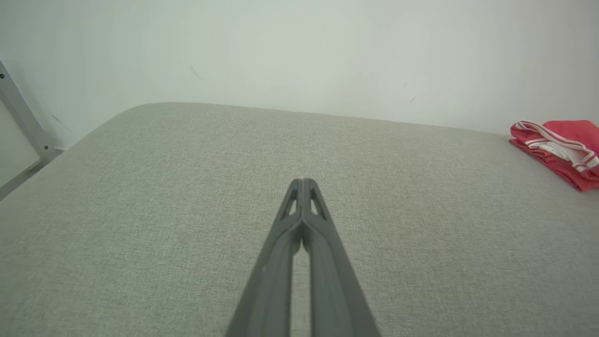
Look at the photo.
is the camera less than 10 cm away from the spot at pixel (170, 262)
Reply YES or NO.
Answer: NO
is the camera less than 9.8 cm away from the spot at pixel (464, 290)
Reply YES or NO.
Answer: NO
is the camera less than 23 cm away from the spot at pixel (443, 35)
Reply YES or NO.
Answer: NO
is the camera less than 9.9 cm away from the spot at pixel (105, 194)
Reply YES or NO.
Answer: NO
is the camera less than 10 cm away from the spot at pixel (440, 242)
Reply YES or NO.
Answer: NO
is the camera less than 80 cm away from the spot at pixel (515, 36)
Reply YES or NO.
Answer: YES
